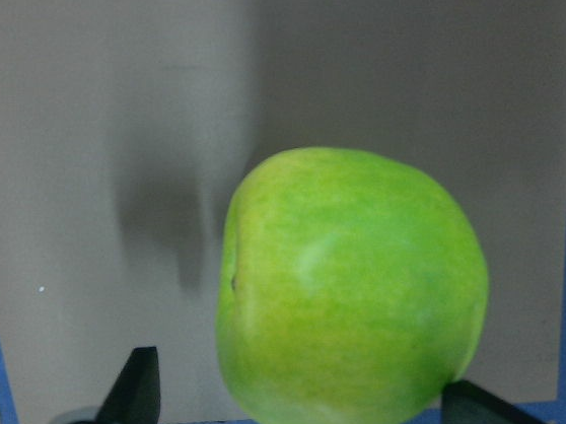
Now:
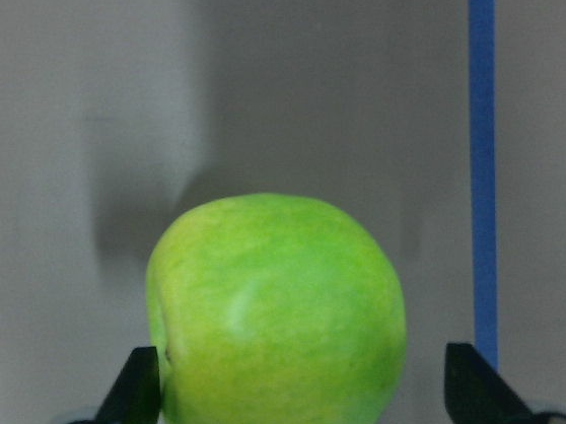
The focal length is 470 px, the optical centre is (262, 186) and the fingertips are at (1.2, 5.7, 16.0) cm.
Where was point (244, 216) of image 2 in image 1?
[338, 169]
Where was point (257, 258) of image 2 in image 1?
[340, 214]
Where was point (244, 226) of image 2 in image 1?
[335, 180]
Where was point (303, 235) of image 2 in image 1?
[395, 203]
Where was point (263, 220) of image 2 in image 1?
[356, 178]
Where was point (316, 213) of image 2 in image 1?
[414, 184]
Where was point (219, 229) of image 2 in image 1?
[309, 176]
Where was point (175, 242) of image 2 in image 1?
[263, 180]
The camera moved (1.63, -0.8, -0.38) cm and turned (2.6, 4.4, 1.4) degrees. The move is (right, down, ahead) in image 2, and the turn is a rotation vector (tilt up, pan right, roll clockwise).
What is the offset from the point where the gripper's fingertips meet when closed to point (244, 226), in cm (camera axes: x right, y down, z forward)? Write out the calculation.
Same point in image 1: (335, 180)
Lens distortion: small
Without the rotation = (335, 180) rotated by (-2.6, -4.4, -1.4) degrees = (299, 200)
Disparity in x = 299 - 244 = 55 px
Pixels from centre = 299 - 262 = 37 px
Depth = (focal length * move right - pixels from centre * move ahead) / disparity = (470 * 1.63 - 37 * (-0.38)) / 55 = (766.1 - (-14.06)) / 55 = 780.16 / 55 = 14.2 cm
Right of the camera = (x - centre x) * depth / focal length = (244 - 262) * 14.2 / 470 = -0.5 cm
Down from the camera = (y - centre y) * depth / focal length = (226 - 186) * 14.2 / 470 = 1.2 cm
From the fingertips = (right, down, depth) - fingertips = (-0.5, 1.2, 14.2) - (1.2, 5.7, 16.0) = (-1.7, -4.5, -1.8) cm
Would the fingertips close on that exact spot? no
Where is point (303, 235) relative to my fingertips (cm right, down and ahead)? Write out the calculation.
Same point in image 1: (395, 203)
Lens distortion: small
Without the rotation = (395, 203) rotated by (-2.6, -4.4, -1.4) degrees = (358, 221)
Disparity in x = 358 - 303 = 55 px
Pixels from centre = 358 - 262 = 96 px
Depth = (focal length * move right - pixels from centre * move ahead) / disparity = (470 * 1.63 - 96 * (-0.38)) / 55 = (766.1 - (-36.48)) / 55 = 802.58 / 55 = 14.6 cm
Right of the camera = (x - centre x) * depth / focal length = (303 - 262) * 14.6 / 470 = 1.3 cm
Down from the camera = (y - centre y) * depth / focal length = (235 - 186) * 14.6 / 470 = 1.5 cm
From the fingertips = (right, down, depth) - fingertips = (1.3, 1.5, 14.6) - (1.2, 5.7, 16.0) = (0.1, -4.2, -1.4) cm
Would the fingertips close on that exact spot? no
